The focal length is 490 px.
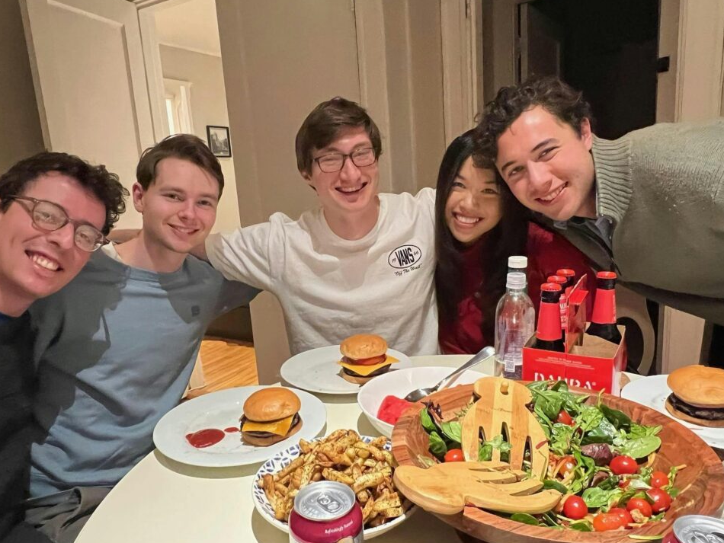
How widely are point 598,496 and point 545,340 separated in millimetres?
427

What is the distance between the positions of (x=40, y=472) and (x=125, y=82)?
280 cm

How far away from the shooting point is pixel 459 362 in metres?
1.42

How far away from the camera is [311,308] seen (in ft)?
5.78

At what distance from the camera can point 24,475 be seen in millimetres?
1241

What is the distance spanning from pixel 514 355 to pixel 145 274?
1087mm

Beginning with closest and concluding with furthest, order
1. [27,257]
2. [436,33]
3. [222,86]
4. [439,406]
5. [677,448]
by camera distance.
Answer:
[677,448]
[439,406]
[27,257]
[436,33]
[222,86]

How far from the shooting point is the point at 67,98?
292 cm

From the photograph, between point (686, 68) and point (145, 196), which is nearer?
point (145, 196)

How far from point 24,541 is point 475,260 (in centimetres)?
152

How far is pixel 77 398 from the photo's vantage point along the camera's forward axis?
1.38 metres

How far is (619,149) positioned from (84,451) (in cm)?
172

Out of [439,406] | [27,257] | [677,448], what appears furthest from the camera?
[27,257]

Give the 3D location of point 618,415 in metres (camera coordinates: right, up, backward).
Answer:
(0.45, -0.26, -0.87)

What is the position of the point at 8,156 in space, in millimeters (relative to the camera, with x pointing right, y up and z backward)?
(-2108, 687, -2941)

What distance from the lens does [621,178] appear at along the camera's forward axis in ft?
4.58

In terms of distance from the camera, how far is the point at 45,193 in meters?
1.23

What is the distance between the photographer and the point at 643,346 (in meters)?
2.37

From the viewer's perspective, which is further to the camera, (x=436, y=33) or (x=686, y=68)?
(x=436, y=33)

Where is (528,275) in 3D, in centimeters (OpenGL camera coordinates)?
(61, -1, -182)

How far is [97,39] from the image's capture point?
3.12 metres

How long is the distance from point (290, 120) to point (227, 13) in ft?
2.39

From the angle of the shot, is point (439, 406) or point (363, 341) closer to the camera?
point (439, 406)
